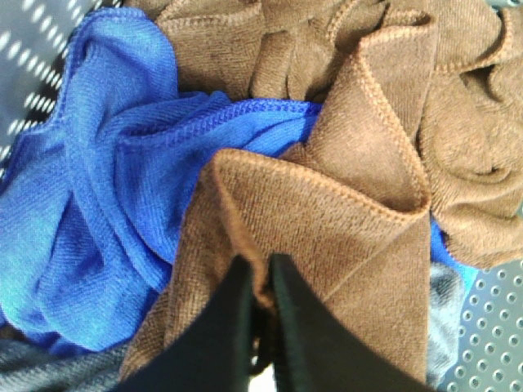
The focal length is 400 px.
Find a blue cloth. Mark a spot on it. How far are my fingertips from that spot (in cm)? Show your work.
Where the fingertips would meet: at (259, 284), depth ≈ 12.1 cm
Blue cloth: at (107, 180), depth ≈ 13.1 cm
Ahead = object depth - fingertip depth = 13.1 - 12.1 = 1.0 cm
Right of the fingertips ≈ -4.9 cm
Down from the fingertips ≈ -3.1 cm
Straight-line distance = √(ahead² + right² + down²) = √(1.0² + (-4.9)² + (-3.1)²) = 5.9 cm
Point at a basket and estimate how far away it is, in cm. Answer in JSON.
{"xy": [490, 318], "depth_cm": 22.9}
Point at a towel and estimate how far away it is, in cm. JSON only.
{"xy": [328, 236], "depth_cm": 15.5}
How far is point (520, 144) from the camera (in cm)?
19.5
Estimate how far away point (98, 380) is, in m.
0.14
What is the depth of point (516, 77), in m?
0.20
